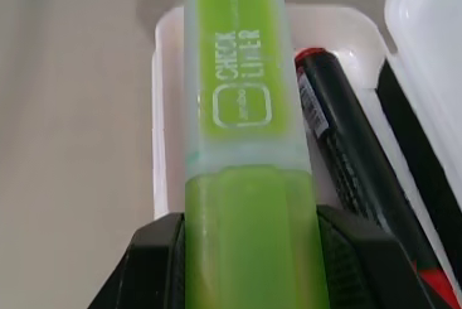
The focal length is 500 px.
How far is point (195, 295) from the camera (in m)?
0.09
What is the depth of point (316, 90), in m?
0.18
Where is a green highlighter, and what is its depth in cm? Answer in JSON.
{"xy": [256, 302], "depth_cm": 8.3}
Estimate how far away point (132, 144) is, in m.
0.19
